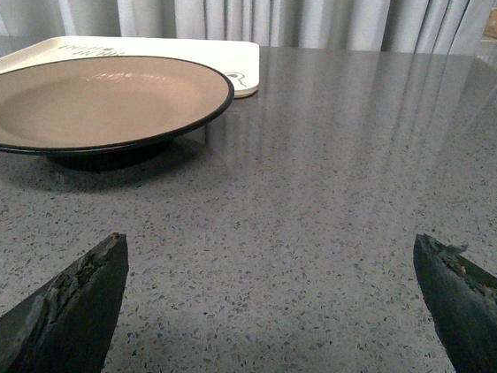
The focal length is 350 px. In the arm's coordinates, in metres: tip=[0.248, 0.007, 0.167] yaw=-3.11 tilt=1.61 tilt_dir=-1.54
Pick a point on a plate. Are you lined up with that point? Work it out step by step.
Plate: pixel (85, 107)
Where the gripper would land if lowered vertically: below the picture
Offset right in the picture: about -0.148 m
Offset up in the picture: about 0.233 m
Picture right, in the arm's axes = (cos(yaw), sin(yaw)) = (cos(-3.11), sin(-3.11)) = (-1.000, -0.032)
Picture up, in the arm's axes = (-sin(yaw), cos(yaw)) = (0.032, -1.000)
Move = offset right * picture right + offset up * picture up = -0.148 * (-1.000, -0.032) + 0.233 * (0.032, -1.000) = (0.155, -0.228) m
New position = tip + move = (0.248, 0.007) + (0.155, -0.228) = (0.403, -0.221) m
Distance to move = sqrt(0.155^2 + (-0.228)^2) = 0.276 m
Lined up (within 0.02 m)? 0.276 >= 0.02, so no
